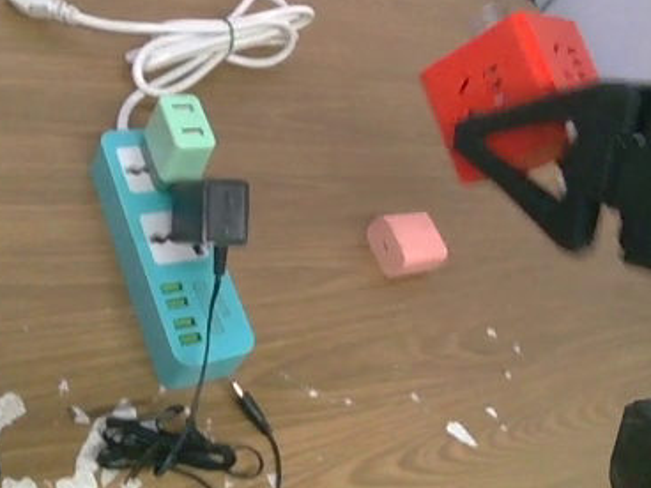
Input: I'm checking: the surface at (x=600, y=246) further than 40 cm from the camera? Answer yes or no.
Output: yes
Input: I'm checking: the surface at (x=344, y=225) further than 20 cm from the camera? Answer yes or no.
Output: yes
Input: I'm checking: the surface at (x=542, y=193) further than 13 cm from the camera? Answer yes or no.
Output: yes
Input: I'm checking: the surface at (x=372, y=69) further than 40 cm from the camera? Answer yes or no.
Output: yes
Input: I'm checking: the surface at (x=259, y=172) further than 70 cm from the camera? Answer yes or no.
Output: no
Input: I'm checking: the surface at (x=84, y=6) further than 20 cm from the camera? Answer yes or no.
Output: yes
